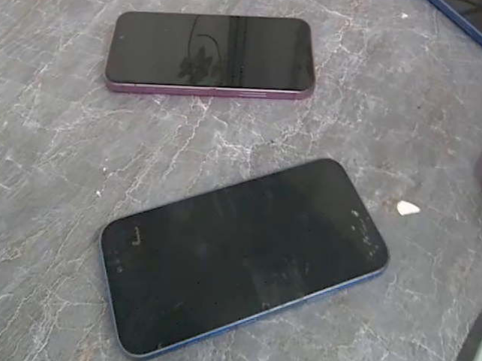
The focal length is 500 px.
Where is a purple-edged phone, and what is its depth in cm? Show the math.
Location: (172, 54)
Endpoints: (109, 51), (312, 59)
Size in the image = sqrt((312 - 109)^2 + (59 - 51)^2) = 203 px
True size ≈ 14.4 cm
Distance from the camera = focal length * true size / size in the image = 500 * 14.4 / 203 = 35.5 cm
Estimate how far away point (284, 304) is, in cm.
25.2
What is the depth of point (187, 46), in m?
0.362
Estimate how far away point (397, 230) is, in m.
0.284
